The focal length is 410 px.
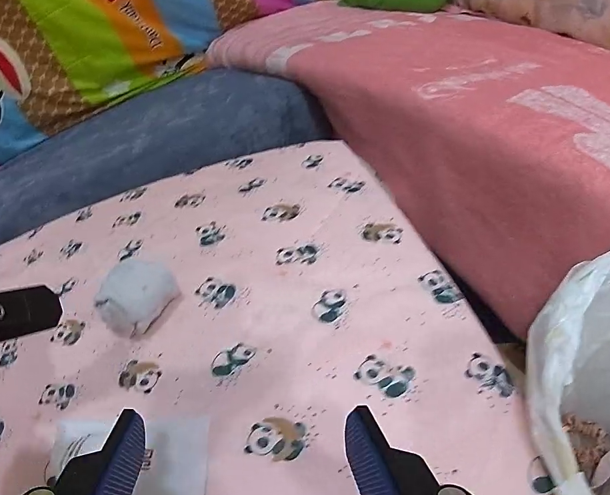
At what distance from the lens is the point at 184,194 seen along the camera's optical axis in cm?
46.5

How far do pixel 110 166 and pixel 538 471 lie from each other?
68.9 cm

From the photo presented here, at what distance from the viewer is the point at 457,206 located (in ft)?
1.671

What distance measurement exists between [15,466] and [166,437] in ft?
0.432

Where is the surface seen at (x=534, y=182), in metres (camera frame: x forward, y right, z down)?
(0.381, 0.240, -0.076)

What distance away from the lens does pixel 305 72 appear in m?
0.712

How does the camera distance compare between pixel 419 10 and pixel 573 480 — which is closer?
pixel 573 480

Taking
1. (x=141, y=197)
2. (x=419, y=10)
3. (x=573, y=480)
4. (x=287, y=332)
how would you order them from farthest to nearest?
(x=419, y=10) → (x=141, y=197) → (x=287, y=332) → (x=573, y=480)

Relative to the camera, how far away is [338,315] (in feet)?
0.958

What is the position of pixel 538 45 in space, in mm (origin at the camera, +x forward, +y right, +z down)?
(687, 494, -436)

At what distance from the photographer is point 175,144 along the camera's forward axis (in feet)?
2.217

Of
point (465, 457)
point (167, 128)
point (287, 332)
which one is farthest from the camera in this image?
point (167, 128)

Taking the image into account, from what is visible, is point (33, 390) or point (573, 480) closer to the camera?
point (573, 480)

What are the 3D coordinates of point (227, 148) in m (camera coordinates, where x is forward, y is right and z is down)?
(0.715, -0.133, -0.178)

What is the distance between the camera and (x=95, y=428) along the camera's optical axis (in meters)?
0.237

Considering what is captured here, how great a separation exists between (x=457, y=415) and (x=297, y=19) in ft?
3.395

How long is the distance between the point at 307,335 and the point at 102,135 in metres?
0.713

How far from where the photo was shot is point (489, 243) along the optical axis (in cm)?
47.6

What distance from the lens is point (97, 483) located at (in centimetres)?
7.1

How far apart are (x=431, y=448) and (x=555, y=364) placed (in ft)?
0.302

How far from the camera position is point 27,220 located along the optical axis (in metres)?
0.558

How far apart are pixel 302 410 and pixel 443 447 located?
88 millimetres

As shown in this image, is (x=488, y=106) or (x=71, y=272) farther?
(x=488, y=106)
